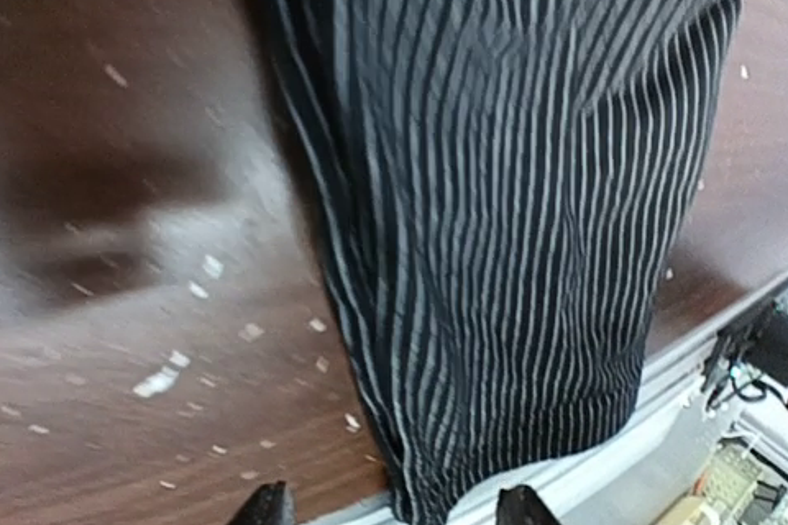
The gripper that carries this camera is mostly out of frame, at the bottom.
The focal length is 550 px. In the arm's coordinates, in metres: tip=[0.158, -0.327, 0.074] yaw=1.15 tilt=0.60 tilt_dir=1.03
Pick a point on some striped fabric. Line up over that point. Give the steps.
Striped fabric: pixel (504, 23)
Going straight down, the gripper lands at: (256, 324)
Offset right in the image ~ 0.071 m
Offset up in the image ~ 0.072 m
Image right, in the arm's axes = (cos(yaw), sin(yaw)) = (cos(1.15), sin(1.15)) = (0.408, 0.913)
Image up, in the arm's axes = (-sin(yaw), cos(yaw)) = (-0.913, 0.408)
Move = offset right * image right + offset up * image up = 0.071 * (0.408, 0.913) + 0.072 * (-0.913, 0.408) = (-0.037, 0.094) m
Target = tip + move = (0.158, -0.327) + (-0.037, 0.094) = (0.121, -0.233) m
Distance to move = sqrt((-0.037)**2 + 0.094**2) = 0.101 m
Lined up before moving (within 0.02 m)? 0.101 >= 0.02, so no
